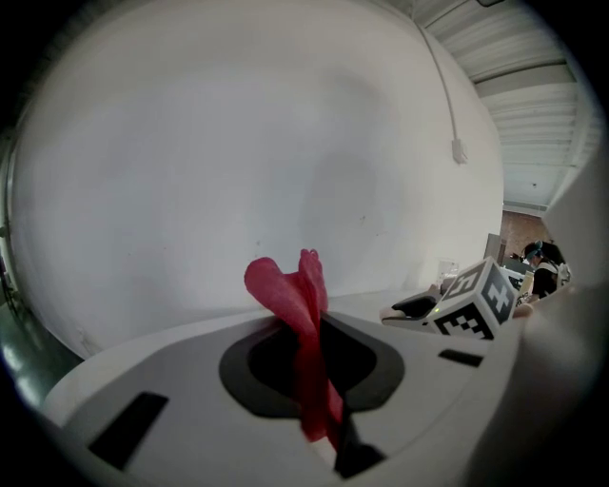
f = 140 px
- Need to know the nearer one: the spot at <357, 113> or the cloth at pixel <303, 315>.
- The cloth at pixel <303, 315>
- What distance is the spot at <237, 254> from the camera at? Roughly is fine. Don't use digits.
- Two hundred seventy-eight millimetres
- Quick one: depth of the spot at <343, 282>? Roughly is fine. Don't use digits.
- Three hundred fifty-nine millimetres
